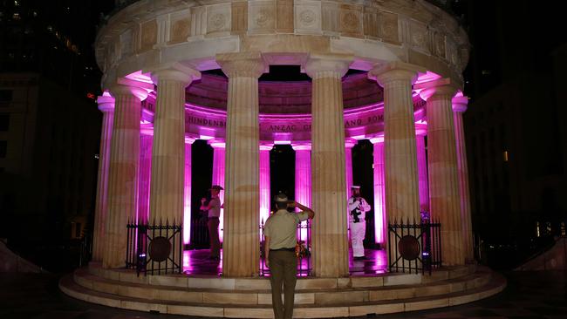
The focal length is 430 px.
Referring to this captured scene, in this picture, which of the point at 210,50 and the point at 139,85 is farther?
the point at 139,85

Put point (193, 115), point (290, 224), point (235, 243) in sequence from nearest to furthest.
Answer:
point (290, 224) < point (235, 243) < point (193, 115)

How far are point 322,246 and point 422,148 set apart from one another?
14.4 metres

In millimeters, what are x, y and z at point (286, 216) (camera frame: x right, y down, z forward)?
(73, 1357, 10203)

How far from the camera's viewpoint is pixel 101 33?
62.6 feet

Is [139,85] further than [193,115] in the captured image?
No

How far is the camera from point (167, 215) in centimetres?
1567

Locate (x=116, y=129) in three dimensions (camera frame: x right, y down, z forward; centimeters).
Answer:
(-706, -127, 1814)

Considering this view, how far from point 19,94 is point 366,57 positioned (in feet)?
181

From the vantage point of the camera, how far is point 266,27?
15031 mm

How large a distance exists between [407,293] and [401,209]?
3607 millimetres

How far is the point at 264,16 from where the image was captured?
15109 mm

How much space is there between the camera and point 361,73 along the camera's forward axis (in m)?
27.6

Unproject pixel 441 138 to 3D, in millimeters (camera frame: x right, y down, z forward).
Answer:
(6883, -929, 18672)

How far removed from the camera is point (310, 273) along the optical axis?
15016 mm

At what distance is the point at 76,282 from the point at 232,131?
8.43 metres

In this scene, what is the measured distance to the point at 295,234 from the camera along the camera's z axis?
1021cm

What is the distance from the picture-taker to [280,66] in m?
34.2

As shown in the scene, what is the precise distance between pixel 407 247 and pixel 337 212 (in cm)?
257

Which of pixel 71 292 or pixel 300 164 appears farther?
pixel 300 164

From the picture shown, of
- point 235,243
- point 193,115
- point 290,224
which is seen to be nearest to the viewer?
point 290,224

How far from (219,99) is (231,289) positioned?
16354 millimetres

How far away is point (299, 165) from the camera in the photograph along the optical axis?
28.9 m
